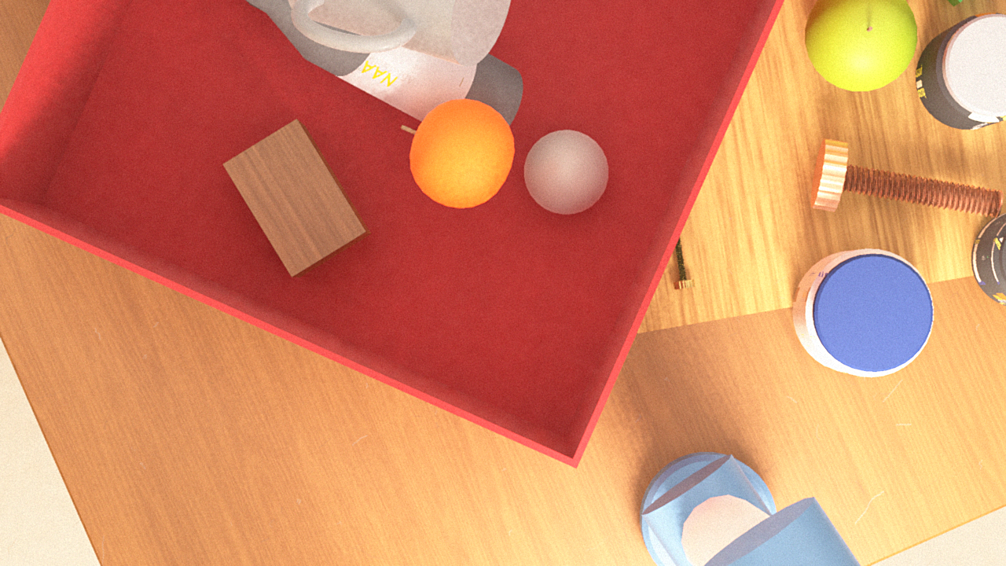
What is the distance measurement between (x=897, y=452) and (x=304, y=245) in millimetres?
431

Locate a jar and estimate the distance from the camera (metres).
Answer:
(863, 312), 1.592 metres

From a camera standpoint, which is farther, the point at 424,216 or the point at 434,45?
the point at 424,216

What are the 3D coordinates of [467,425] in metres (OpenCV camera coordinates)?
(-0.025, 0.098, 1.692)

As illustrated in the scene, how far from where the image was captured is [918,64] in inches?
66.19

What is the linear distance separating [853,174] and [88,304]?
1.734 feet

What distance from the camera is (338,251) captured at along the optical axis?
5.455ft

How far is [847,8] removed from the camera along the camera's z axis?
64.06 inches

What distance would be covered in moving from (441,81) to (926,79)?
1.076ft

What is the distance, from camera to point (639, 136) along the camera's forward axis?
169.0 cm

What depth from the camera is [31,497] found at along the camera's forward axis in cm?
259.1

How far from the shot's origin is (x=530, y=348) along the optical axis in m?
1.69

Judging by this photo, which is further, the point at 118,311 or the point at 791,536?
the point at 118,311

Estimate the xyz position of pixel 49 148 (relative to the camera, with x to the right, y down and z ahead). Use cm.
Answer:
(-30.0, -8.9, 163.3)

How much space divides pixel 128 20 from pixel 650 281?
1.435ft

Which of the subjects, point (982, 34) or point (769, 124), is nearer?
point (982, 34)

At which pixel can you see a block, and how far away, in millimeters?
[296,199], 1622 millimeters

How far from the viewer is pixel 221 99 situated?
66.53 inches

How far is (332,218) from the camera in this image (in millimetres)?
1622
